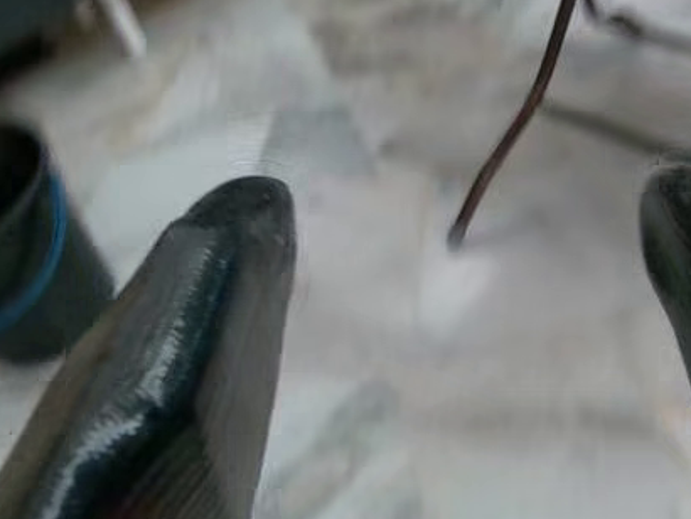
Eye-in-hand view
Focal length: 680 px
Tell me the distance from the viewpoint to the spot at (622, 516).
Approx. 81.2 cm.
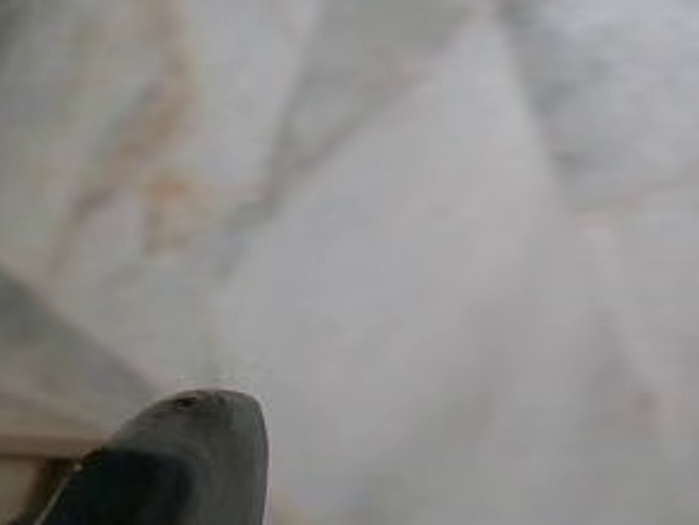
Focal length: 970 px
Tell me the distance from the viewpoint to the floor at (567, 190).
Approx. 71.4 cm.
